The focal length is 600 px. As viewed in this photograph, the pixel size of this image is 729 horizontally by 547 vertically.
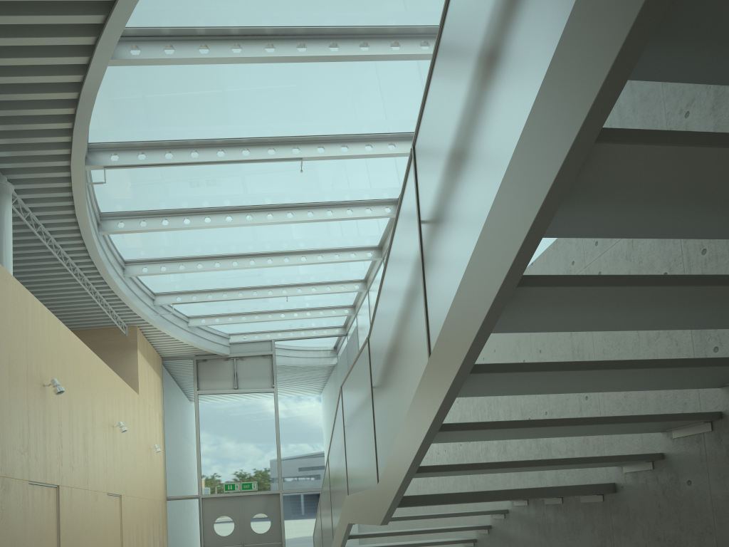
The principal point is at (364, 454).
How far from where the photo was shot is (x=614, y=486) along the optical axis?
3.98m

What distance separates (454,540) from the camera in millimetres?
6719

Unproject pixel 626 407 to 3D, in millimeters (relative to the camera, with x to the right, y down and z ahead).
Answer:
(1652, -300, 3819)

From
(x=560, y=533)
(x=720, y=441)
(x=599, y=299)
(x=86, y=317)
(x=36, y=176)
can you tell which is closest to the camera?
(x=599, y=299)

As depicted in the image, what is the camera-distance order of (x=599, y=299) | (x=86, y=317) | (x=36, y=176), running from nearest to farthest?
(x=599, y=299), (x=36, y=176), (x=86, y=317)

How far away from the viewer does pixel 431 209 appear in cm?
247

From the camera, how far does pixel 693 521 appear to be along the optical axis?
10.7ft

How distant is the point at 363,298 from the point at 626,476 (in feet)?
33.1

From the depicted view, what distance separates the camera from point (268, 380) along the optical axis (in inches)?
615

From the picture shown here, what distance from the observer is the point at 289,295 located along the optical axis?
12395 millimetres

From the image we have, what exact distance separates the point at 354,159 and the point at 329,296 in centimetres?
553

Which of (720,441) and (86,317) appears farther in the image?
(86,317)

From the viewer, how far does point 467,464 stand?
10.8 ft

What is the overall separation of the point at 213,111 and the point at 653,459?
5.90m

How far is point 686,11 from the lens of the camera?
123cm

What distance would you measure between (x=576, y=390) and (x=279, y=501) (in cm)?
1299

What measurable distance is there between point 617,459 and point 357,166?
6.28 meters

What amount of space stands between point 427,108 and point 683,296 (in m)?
1.26

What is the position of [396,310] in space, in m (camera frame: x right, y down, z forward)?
(0.17, -0.76, 3.17)

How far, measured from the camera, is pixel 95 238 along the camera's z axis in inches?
323

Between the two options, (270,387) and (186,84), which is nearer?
(186,84)

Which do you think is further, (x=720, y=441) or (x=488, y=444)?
(x=488, y=444)

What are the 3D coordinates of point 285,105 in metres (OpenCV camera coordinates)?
(-0.87, -3.84, 6.64)
